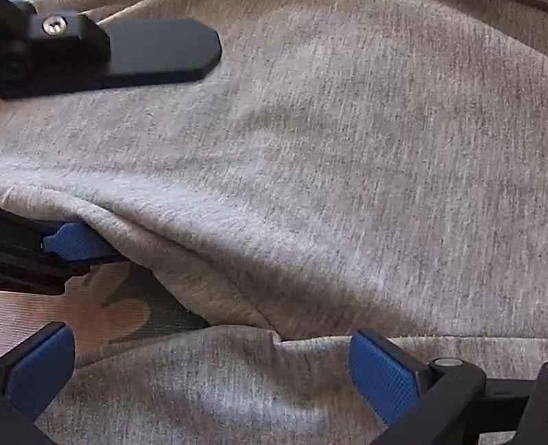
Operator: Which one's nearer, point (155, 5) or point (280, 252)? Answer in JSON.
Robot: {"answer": "point (280, 252)"}
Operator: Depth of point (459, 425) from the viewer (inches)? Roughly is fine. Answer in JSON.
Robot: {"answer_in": 3}
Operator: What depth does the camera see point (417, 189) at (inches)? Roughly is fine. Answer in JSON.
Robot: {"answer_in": 8}
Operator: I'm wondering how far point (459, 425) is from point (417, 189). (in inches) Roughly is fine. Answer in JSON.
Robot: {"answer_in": 5}
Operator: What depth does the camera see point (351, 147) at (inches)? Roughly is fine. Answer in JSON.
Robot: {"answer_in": 9}
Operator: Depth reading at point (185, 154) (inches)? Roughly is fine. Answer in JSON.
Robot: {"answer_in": 10}
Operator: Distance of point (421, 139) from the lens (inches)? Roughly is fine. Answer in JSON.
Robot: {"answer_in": 8}
